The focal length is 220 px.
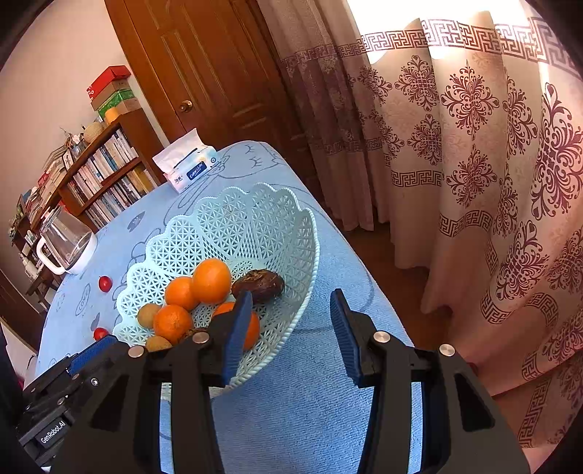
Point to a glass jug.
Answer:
[67, 242]

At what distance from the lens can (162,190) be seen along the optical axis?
52.3cm

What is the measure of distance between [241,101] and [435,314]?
136.5 centimetres

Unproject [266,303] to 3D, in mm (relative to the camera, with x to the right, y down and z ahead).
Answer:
(-19, 56, 186)

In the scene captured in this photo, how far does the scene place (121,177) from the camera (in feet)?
3.351

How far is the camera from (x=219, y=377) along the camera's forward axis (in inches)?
2.52

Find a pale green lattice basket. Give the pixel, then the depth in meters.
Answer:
(254, 226), 0.236 meters

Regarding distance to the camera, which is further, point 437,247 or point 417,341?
point 417,341

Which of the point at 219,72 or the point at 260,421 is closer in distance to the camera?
the point at 260,421

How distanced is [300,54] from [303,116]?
0.315 m

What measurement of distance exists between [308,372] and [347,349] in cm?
7.3

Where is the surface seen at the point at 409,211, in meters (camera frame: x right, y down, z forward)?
(0.389, -0.087, 0.647)

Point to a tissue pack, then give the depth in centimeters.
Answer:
(190, 169), 44.4 centimeters

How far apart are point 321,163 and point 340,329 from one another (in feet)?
3.379

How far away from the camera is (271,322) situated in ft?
0.555

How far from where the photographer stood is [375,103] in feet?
1.849

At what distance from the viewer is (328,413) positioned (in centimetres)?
10.5

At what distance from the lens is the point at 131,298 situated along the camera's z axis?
19.1 cm

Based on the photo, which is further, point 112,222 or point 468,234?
point 112,222

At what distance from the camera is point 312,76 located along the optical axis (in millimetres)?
669
